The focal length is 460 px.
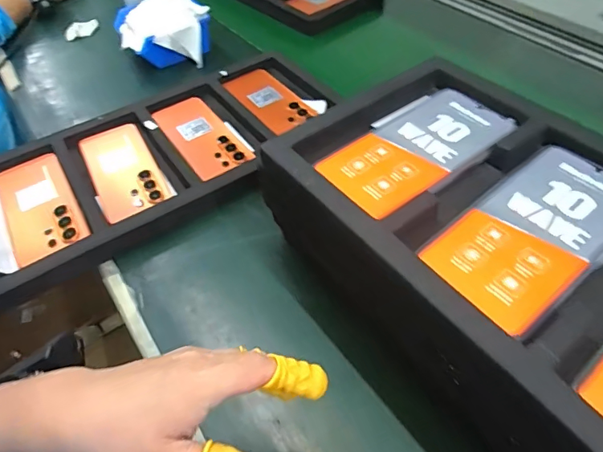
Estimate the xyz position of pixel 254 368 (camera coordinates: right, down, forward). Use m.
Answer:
(-0.027, 0.079, 0.265)

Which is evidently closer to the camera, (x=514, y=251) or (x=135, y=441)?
(x=135, y=441)

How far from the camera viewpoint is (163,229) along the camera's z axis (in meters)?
0.50

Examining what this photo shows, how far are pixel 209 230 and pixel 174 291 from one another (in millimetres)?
78

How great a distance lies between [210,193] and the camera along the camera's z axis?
519 millimetres

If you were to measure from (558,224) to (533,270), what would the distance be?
0.05m

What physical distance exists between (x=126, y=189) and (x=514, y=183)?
0.41m

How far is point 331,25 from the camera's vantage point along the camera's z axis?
2.820 ft

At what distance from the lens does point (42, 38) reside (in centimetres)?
78.1

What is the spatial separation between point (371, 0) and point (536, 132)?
2.040 ft

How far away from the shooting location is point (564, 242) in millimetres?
328

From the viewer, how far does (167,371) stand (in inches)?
10.33

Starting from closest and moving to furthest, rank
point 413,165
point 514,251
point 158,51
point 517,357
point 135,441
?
point 135,441
point 517,357
point 514,251
point 413,165
point 158,51

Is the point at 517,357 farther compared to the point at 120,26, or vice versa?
the point at 120,26

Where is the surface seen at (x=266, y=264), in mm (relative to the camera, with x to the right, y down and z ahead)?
(-40, 40, 499)

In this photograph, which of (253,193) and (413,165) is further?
(253,193)

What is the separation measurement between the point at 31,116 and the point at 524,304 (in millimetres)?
698

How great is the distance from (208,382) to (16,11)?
88.5 centimetres

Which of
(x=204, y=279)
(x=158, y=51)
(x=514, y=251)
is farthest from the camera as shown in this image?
(x=158, y=51)

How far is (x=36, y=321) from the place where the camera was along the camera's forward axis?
0.47 m

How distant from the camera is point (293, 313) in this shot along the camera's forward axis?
471 mm

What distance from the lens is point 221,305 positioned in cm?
47.6

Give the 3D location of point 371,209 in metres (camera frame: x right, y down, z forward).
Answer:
(0.050, -0.013, 0.341)
